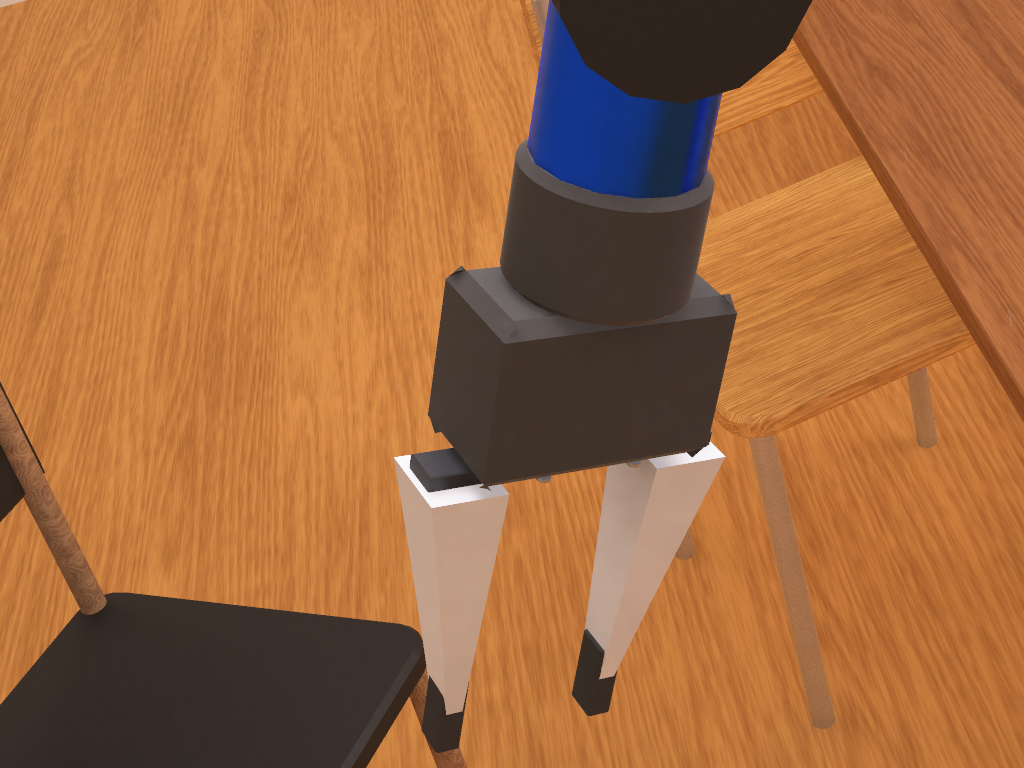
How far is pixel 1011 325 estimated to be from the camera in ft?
4.367

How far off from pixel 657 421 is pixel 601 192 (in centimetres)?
9.3

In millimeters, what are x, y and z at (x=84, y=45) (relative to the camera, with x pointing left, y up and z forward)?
(1138, 901, 4763)

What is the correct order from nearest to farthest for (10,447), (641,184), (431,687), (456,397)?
(641,184)
(456,397)
(431,687)
(10,447)

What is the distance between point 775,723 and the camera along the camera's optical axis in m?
2.131

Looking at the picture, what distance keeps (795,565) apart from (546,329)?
147.4 centimetres

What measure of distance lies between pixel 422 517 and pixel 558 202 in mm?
118

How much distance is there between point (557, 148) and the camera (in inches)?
20.66

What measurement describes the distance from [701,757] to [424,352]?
110.6 cm

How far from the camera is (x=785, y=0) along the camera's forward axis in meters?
0.486

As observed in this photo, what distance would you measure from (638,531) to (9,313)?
3120 mm

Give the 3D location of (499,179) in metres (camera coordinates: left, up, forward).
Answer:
(0.024, 0.399, 3.495)

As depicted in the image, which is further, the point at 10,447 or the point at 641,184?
the point at 10,447

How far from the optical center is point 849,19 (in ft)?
6.039

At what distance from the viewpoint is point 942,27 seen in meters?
1.771

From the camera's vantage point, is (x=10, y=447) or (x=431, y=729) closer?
(x=431, y=729)

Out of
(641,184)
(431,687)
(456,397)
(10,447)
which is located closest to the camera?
(641,184)

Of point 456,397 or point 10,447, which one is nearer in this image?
point 456,397

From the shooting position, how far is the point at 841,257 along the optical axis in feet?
6.792

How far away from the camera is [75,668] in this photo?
1.798 metres

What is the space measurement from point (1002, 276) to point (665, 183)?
0.926 m

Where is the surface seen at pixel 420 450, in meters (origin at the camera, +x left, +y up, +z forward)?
(0.143, -0.104, 2.793)

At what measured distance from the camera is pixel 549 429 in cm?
56.2
